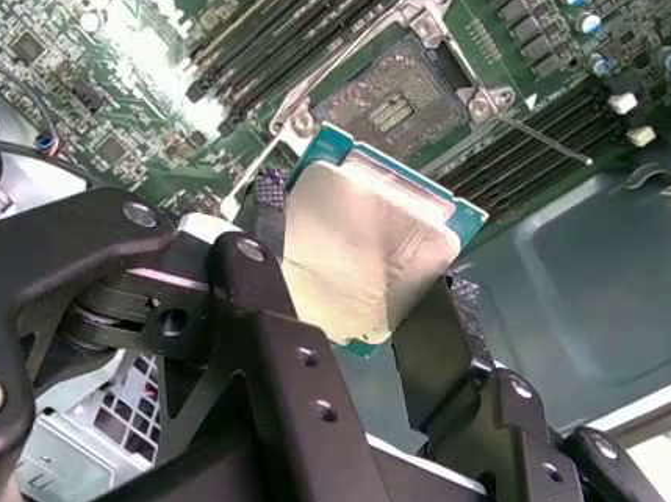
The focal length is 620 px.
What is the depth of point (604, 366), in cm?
23.3
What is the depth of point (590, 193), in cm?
31.5
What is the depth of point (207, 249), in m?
0.12
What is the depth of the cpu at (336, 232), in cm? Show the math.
True size ≈ 4.1 cm
Opposite edges: (285, 202), (427, 287)
Apparent size = √((427 − 285)² + (287 − 202)²) = 165 px
Depth = focal length × true size / apparent size = 620 × 4.1 / 165 = 15.4 cm
